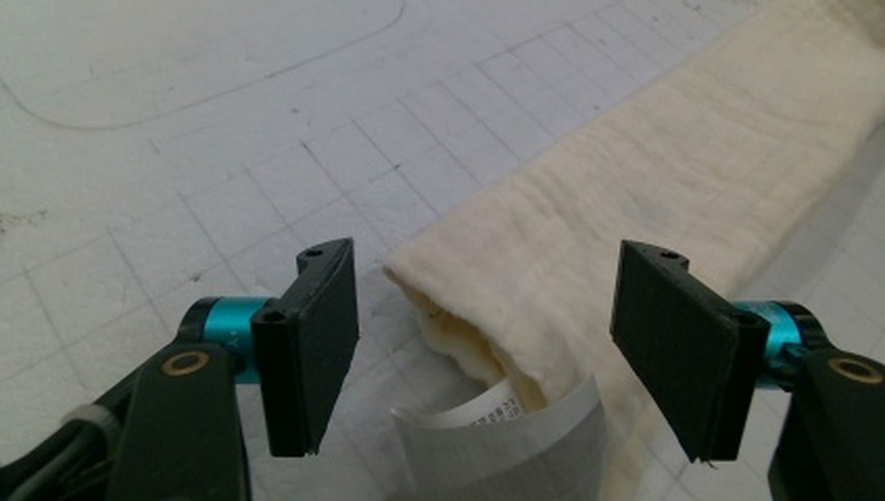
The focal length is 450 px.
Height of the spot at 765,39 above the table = 17 mm
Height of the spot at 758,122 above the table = 20 mm
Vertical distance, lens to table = 118 mm
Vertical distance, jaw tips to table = 19 mm
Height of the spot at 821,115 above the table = 19 mm
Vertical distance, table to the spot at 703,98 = 19 mm
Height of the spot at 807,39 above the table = 16 mm
